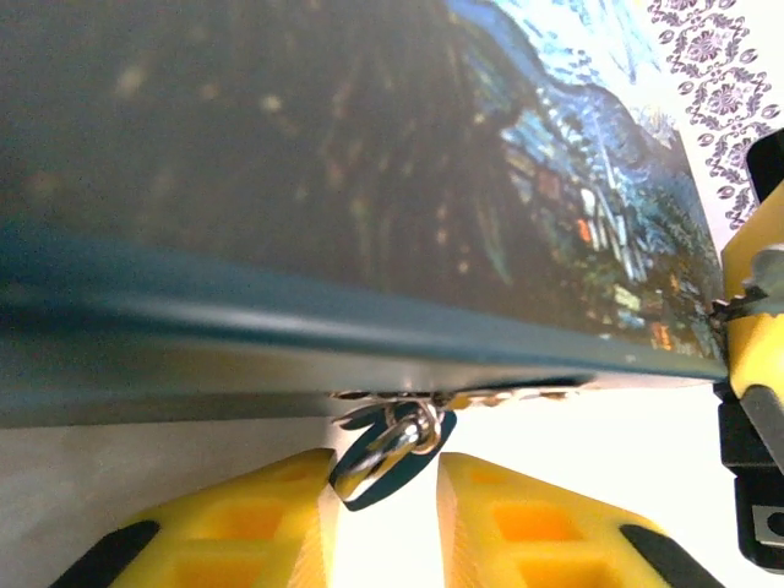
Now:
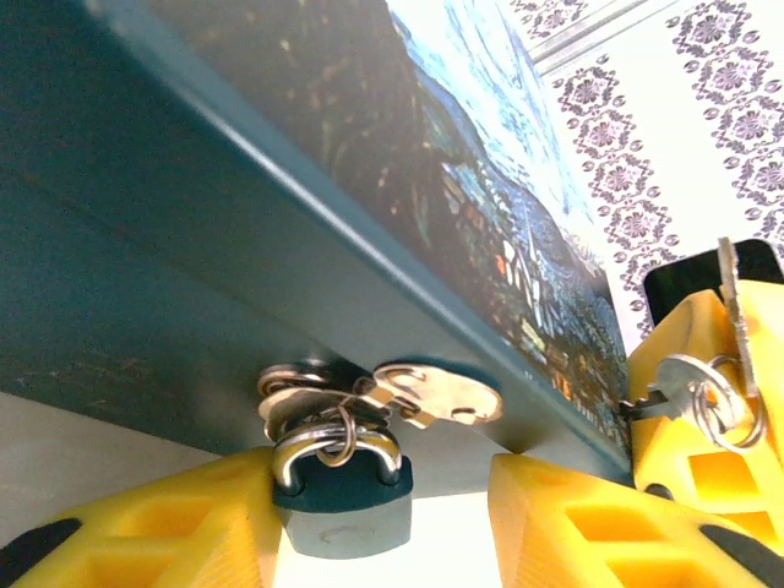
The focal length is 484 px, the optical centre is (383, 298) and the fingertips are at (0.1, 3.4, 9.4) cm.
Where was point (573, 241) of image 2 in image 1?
[645, 116]
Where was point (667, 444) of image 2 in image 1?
[768, 342]
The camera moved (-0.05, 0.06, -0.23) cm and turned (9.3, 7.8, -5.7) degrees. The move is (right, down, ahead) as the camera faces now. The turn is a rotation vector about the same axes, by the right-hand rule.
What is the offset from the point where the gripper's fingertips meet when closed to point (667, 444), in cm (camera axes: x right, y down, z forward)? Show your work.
Match in image 1: (768, 342)
Lens distortion: small
With the camera's turn undone = (768, 342) rotated by (-9.3, -7.8, 5.7) degrees = (671, 448)
Disparity in x = 671 − 667 = 4 px, too small to triangulate
Estimated depth ≈ 8.9 cm
Right of the camera = (x − centre x) × depth ÷ focal length = (667 − 383) × 8.9 ÷ 484 = 5.2 cm
Down from the camera = (y − centre y) × depth ÷ focal length = (444 − 298) × 8.9 ÷ 484 = 2.7 cm
From the fingertips = (right, down, depth) − fingertips = (5.2, 2.7, 8.9) − (0.1, 3.4, 9.4) = (5.1, -0.7, -0.5) cm
Between the fingers? no
